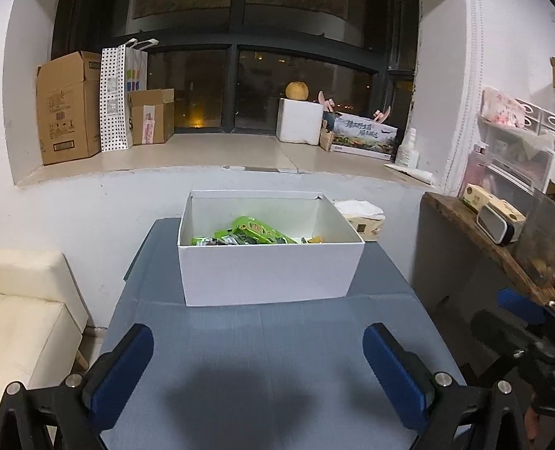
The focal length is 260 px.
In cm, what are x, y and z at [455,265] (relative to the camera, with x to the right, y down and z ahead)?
(88.6, 17.0, 102.3)

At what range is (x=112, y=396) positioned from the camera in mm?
58

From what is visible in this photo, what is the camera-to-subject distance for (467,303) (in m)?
1.135

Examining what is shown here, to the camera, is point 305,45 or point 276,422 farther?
point 305,45

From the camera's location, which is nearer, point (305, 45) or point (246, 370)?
point (246, 370)

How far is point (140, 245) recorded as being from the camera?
0.678 meters

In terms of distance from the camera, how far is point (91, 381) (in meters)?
0.055

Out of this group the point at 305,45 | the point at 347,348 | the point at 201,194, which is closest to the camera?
the point at 347,348

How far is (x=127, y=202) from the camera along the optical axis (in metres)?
0.608

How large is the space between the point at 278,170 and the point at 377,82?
865mm

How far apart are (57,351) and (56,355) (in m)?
0.017

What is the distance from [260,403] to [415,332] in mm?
300

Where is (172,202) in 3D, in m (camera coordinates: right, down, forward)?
(-0.276, -0.065, 0.636)

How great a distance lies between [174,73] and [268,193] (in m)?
0.847

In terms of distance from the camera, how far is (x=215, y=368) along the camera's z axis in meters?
0.290

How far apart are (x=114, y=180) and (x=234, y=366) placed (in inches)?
22.04

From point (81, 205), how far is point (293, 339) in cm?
67.1

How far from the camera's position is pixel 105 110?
2.208ft

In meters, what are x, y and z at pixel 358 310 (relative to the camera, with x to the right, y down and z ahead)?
(0.145, 0.149, 0.418)

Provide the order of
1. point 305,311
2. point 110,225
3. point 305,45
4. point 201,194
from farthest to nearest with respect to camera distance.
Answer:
point 305,45, point 110,225, point 201,194, point 305,311

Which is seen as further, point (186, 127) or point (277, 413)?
point (186, 127)

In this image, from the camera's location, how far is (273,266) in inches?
14.53

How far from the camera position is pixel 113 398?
0.190 feet
